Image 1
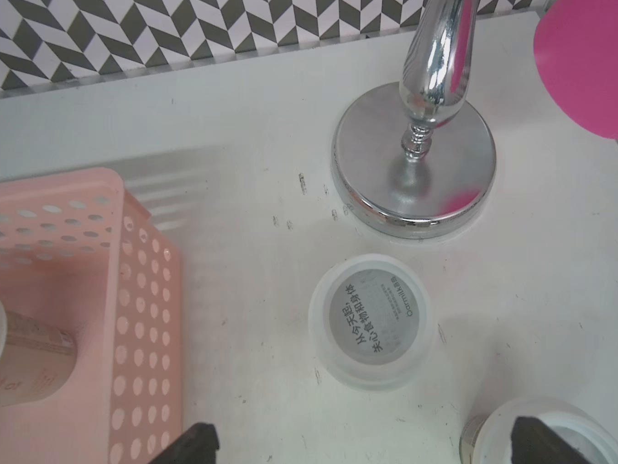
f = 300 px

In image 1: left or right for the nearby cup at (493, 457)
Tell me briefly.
The nearby cup at (493, 457)? right.

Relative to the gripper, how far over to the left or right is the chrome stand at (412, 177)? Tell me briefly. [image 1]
Best guess: 0.056 m right.

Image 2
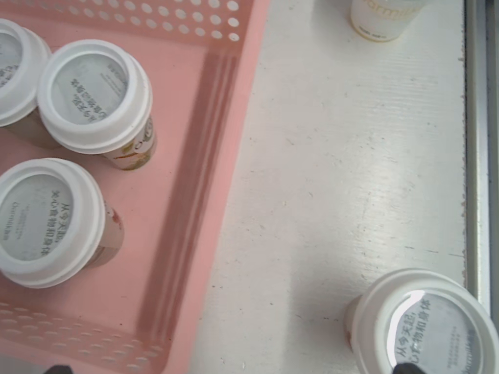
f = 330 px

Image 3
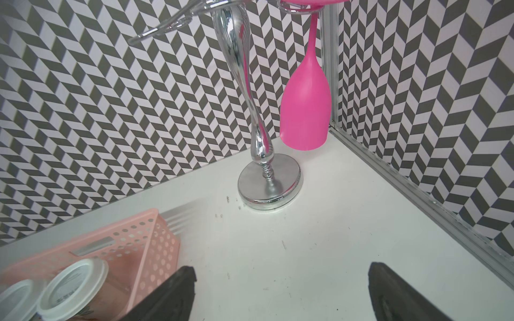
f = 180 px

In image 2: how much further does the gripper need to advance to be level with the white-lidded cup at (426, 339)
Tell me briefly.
Around 0.060 m forward.

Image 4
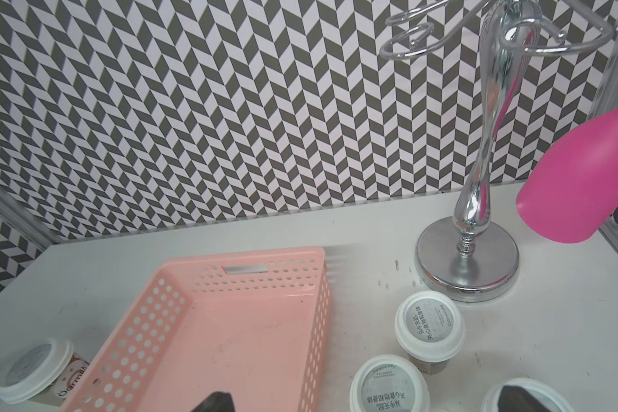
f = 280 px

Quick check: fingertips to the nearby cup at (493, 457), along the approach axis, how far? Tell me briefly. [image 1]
Roughly 0.030 m ahead of the tips.

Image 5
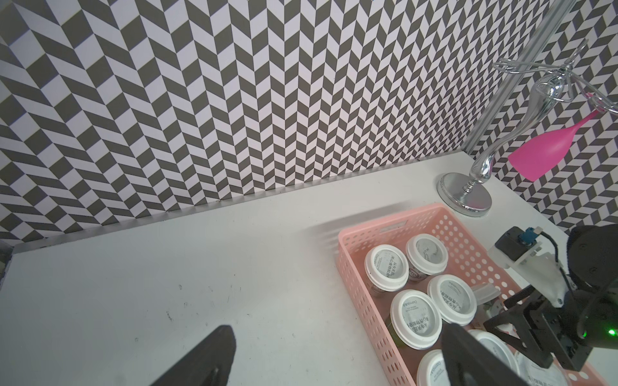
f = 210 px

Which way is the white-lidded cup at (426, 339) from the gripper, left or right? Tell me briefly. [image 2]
Pretty sure it's right.

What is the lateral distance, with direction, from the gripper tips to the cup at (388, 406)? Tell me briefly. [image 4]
Estimate: 0.035 m right.

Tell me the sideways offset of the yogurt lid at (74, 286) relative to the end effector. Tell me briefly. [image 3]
Roughly 0.268 m left.

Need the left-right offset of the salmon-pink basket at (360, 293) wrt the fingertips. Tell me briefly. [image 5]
0.051 m right, roughly.

